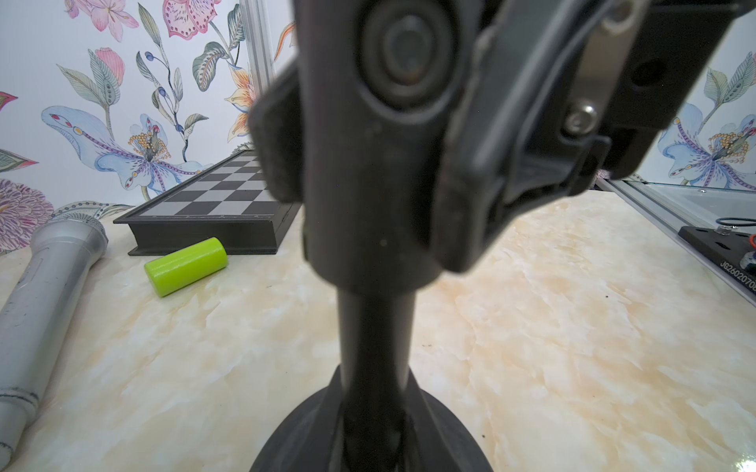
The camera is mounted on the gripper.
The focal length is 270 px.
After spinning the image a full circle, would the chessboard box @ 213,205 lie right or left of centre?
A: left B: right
A
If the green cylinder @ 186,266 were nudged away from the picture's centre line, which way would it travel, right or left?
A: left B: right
A
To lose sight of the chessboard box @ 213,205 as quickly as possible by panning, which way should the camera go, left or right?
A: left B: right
B
